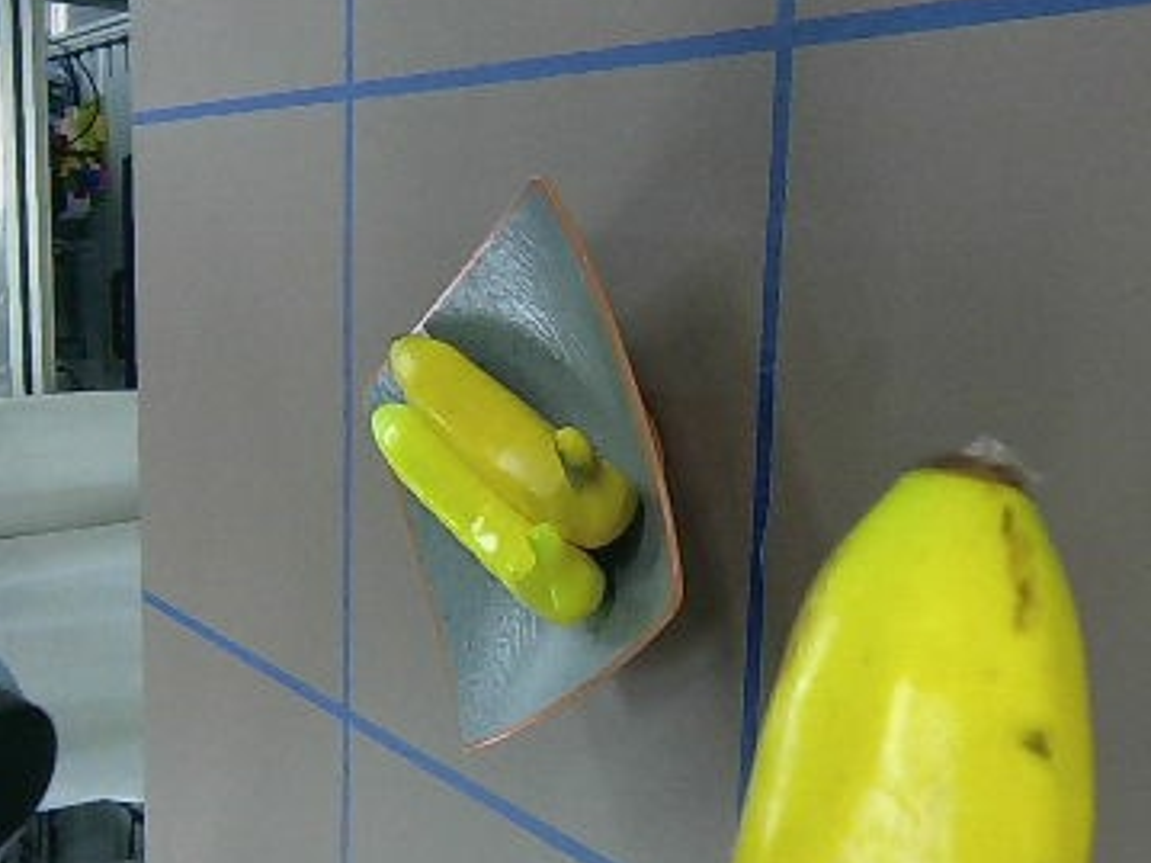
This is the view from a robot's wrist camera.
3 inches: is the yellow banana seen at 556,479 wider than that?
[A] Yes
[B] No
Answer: B
